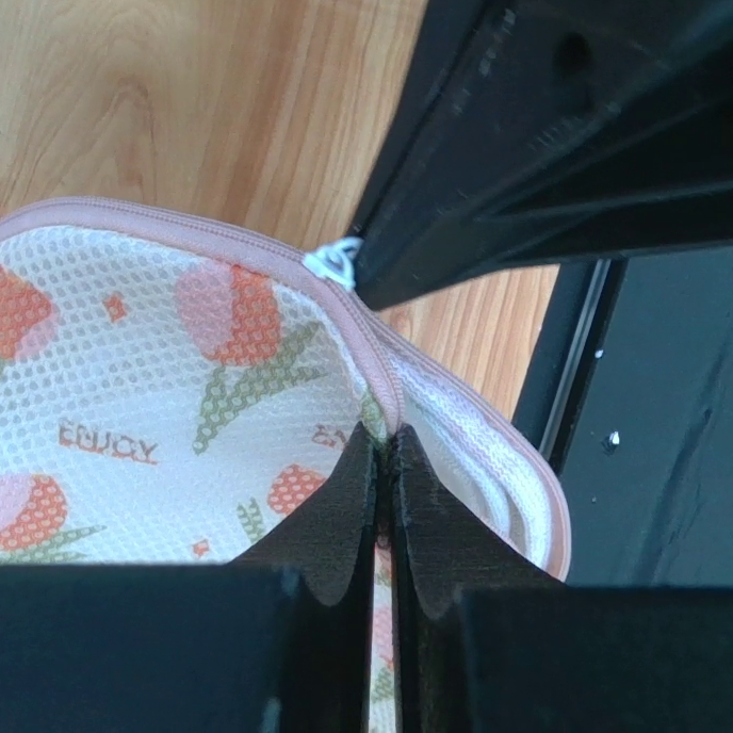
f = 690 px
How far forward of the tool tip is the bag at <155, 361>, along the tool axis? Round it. around 2 centimeters
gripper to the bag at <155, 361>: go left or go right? left
